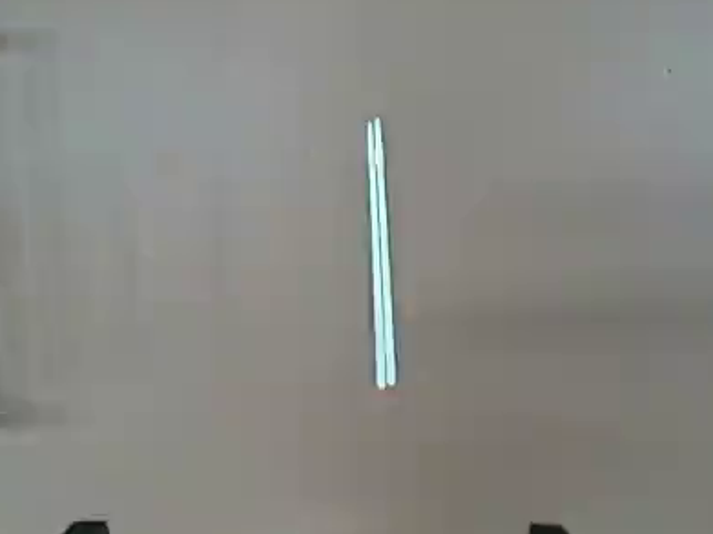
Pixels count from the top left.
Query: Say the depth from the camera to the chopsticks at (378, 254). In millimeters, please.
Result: 604
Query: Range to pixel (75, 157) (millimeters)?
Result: 600
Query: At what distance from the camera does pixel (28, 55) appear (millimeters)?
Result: 589
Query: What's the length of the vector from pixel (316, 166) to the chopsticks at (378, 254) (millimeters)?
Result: 90
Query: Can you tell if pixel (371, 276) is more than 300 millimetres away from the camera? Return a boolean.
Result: True
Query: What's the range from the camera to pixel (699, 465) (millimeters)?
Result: 625
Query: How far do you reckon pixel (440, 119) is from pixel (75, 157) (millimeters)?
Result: 306
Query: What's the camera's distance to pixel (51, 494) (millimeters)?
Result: 647
